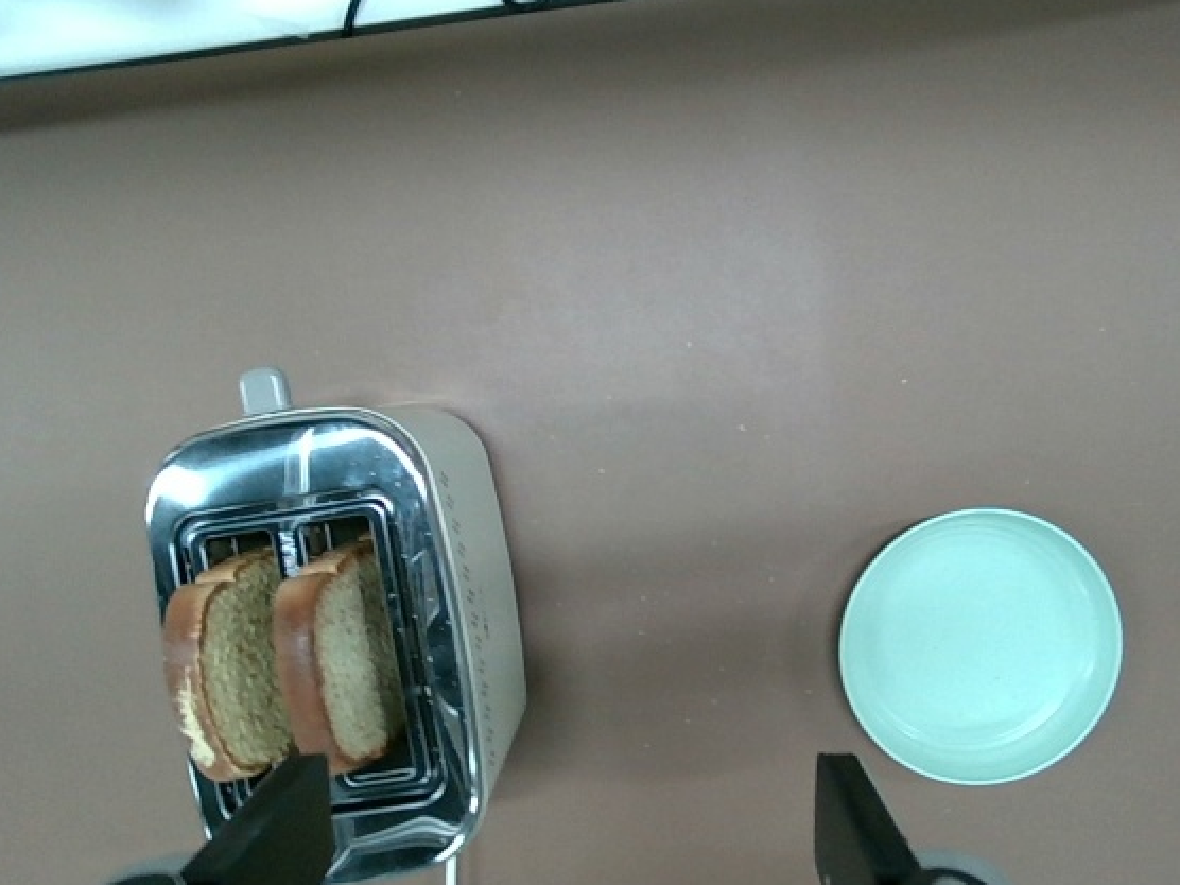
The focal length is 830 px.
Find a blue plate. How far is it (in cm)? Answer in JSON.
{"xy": [983, 620], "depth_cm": 59.2}
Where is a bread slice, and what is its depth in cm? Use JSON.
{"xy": [219, 618], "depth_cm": 39.4}
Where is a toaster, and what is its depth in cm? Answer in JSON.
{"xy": [293, 480], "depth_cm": 41.3}
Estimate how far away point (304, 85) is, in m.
0.58
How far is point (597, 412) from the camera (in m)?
0.59
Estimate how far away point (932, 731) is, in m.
0.60
